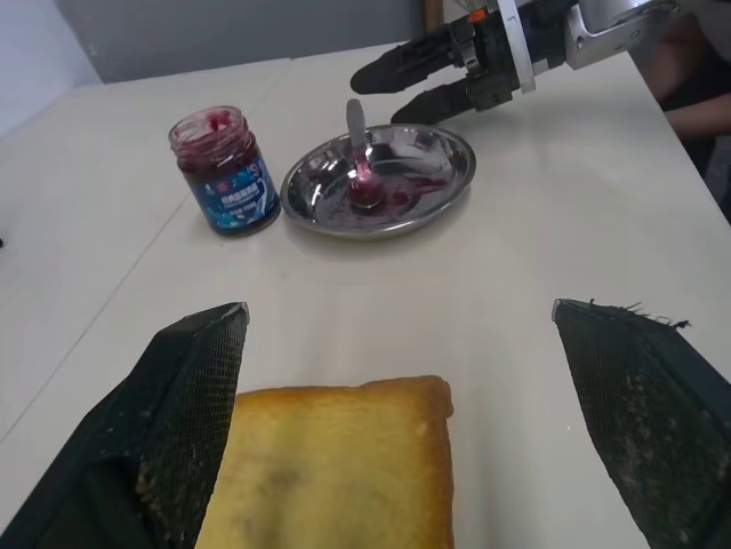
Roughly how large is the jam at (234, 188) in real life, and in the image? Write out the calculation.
True size ≈ 9.1 cm
Opposite edges: (196, 112), (256, 231)
Size in pixels = sqrt((256 - 196)^2 + (231 - 112)^2) = 133 px
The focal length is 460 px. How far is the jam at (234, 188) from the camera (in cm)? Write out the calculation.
Depth = focal length * true size / size in pixels = 460 * 9.1 / 133 = 31.5 cm
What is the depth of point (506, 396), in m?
0.207
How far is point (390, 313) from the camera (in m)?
0.256
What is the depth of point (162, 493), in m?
0.061
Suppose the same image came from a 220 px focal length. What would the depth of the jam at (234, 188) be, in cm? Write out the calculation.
Depth = focal length * true size / size in pixels = 220 * 9.1 / 133 = 15.1 cm
